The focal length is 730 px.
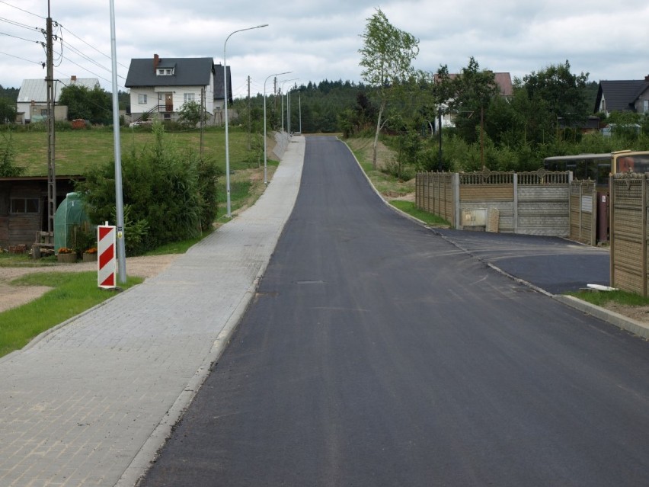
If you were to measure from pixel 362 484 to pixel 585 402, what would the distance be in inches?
119

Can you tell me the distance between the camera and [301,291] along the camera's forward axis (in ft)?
52.3

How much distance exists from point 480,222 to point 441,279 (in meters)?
14.6

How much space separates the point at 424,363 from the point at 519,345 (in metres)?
1.75

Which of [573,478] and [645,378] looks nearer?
[573,478]

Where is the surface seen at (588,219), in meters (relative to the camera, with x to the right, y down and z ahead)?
(9.93, -0.89, 27.61)

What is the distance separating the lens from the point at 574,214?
2958cm

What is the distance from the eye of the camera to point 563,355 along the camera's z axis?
941 cm

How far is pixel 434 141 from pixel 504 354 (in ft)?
222

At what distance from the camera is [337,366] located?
8.98m

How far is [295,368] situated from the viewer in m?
9.00

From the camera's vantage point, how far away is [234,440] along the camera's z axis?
6.36 m

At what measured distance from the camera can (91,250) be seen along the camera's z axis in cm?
2617

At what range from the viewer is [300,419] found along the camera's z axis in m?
6.89

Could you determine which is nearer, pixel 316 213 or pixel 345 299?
pixel 345 299

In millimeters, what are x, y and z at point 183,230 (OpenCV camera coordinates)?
(-5223, -479, 27125)

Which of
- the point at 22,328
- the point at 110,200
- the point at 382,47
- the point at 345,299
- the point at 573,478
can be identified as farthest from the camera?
the point at 382,47

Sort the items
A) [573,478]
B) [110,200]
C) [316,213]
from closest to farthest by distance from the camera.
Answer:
[573,478] → [110,200] → [316,213]

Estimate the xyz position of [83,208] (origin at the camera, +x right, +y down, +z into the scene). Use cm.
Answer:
(-860, -125, 2619)

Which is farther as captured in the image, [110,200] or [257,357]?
[110,200]

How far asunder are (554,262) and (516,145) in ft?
127

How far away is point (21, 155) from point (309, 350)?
62.6 m

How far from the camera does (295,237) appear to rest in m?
28.6
